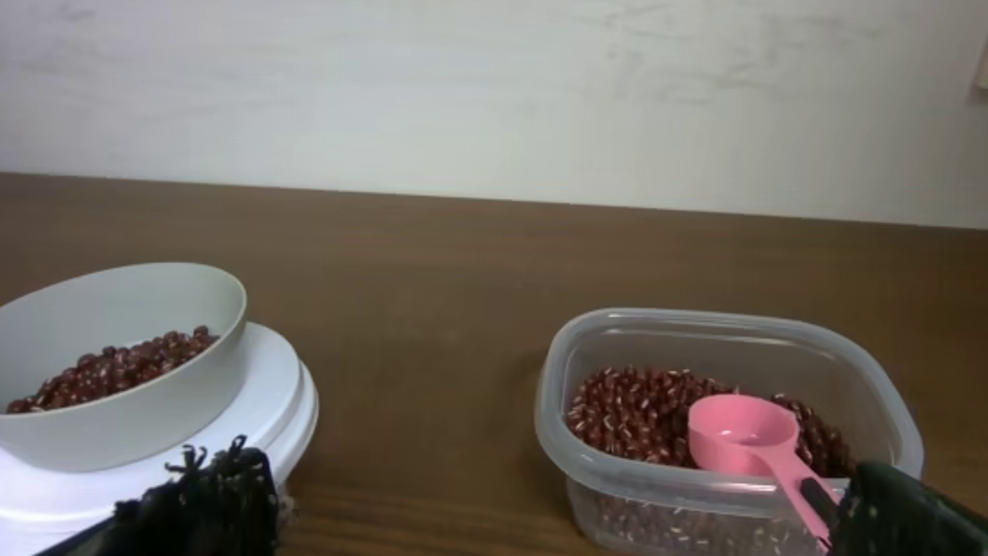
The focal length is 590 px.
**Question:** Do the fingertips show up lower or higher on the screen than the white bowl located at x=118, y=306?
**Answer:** The fingertips are lower in the image.

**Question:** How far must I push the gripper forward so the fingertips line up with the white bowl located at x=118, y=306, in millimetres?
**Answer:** Around 207mm to go.

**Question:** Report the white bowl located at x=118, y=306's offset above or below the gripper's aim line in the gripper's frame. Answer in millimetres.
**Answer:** You'd move 80mm down.

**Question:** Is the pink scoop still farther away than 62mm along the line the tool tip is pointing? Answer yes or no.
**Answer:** Yes

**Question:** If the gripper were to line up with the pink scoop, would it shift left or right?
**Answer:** The answer is right.

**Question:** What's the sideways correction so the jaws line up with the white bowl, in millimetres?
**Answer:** Maybe 246mm left.

